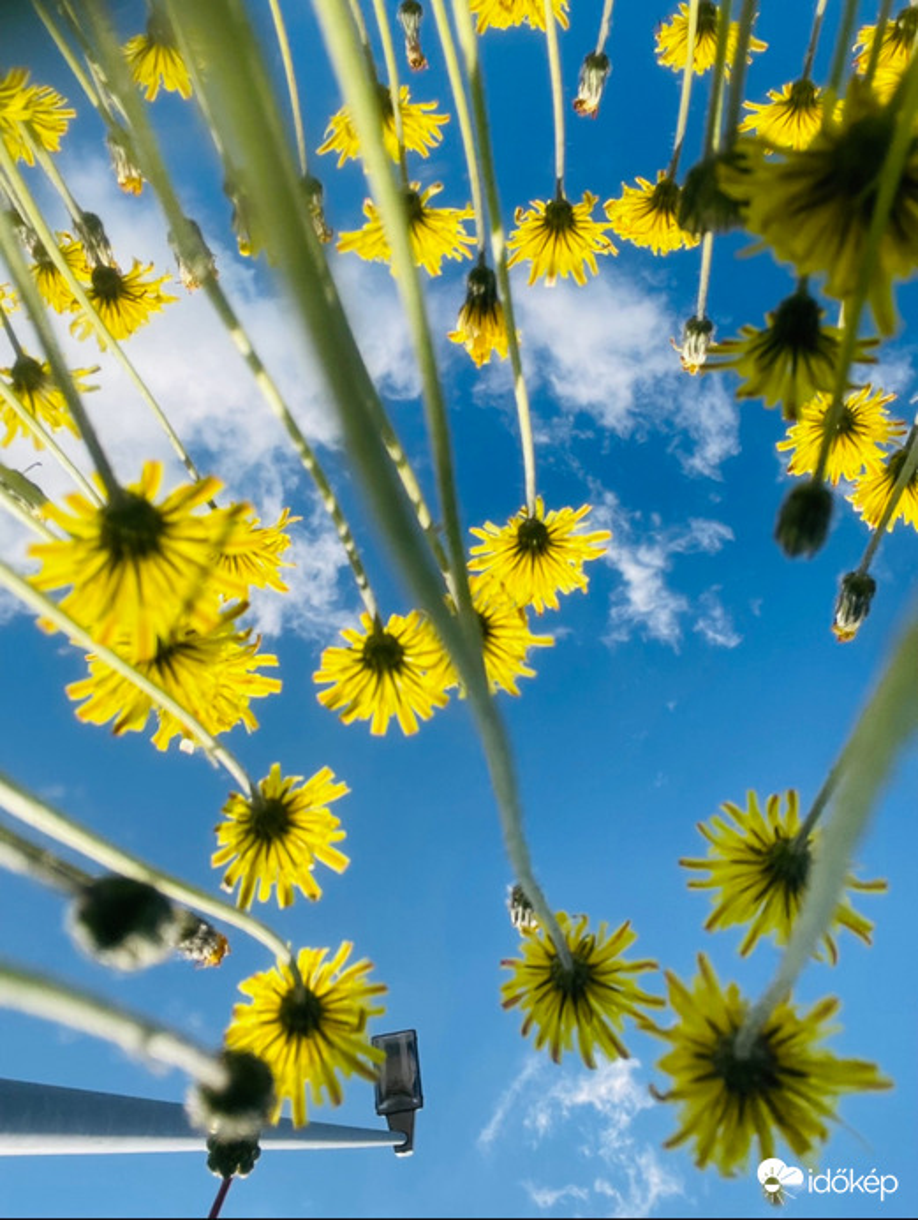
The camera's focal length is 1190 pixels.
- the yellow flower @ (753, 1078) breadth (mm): 32
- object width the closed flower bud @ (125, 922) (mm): 11
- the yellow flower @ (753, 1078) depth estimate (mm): 161
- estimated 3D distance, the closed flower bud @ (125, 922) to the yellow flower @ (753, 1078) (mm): 86
